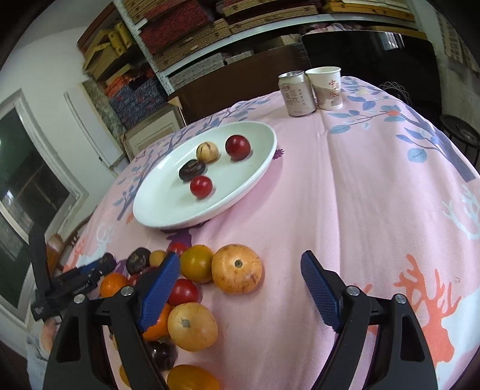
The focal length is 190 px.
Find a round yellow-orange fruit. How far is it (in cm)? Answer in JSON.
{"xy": [237, 268], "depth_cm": 13.8}
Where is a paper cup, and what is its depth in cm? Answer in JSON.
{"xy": [327, 87], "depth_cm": 26.7}
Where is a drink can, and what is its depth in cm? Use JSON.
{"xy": [297, 93], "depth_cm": 29.6}
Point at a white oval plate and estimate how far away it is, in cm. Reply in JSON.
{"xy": [168, 207], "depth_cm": 27.5}
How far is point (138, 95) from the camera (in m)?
1.11
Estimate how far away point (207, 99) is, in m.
1.03
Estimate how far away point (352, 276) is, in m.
0.12
